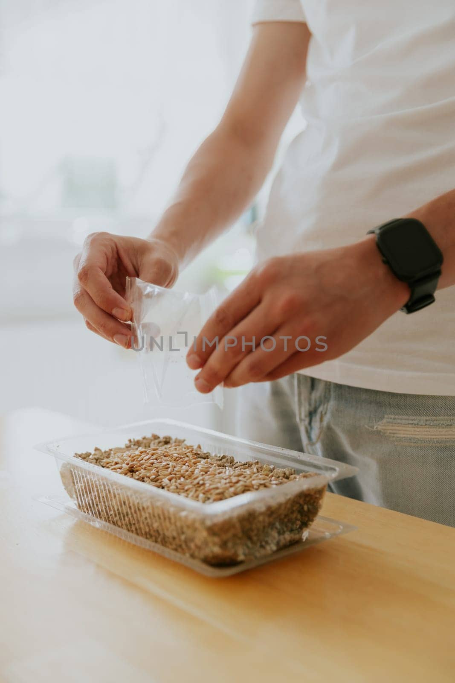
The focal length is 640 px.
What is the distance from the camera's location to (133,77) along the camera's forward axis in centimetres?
249

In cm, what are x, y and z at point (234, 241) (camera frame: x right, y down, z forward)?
(3, -48, 306)

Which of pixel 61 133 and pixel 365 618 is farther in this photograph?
pixel 61 133

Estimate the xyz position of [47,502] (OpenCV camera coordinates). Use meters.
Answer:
(-0.22, 0.20, 0.80)

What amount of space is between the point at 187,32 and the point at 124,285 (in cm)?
208

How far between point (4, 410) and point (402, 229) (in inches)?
70.2

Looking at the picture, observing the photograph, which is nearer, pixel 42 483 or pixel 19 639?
pixel 19 639

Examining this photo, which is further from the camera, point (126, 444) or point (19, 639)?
point (126, 444)

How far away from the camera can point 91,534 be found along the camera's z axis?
0.71 meters

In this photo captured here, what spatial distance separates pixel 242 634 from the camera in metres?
0.50

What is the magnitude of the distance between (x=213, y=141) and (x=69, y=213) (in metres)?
1.36

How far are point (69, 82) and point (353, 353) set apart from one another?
5.99 ft

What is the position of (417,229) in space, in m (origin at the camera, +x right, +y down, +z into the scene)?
(0.19, -0.11, 0.64)

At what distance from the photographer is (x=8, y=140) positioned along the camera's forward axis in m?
2.16

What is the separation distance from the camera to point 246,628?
0.51m

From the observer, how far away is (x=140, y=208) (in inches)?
106

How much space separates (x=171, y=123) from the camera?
271cm

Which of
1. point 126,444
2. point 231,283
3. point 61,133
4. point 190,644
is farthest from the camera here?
point 231,283

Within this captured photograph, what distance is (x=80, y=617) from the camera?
0.54 m

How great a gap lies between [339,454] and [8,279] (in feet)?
5.11

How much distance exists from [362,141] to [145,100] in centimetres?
186

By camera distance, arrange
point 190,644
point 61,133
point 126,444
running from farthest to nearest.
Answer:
point 61,133, point 126,444, point 190,644

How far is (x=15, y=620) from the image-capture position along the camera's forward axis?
1.75ft
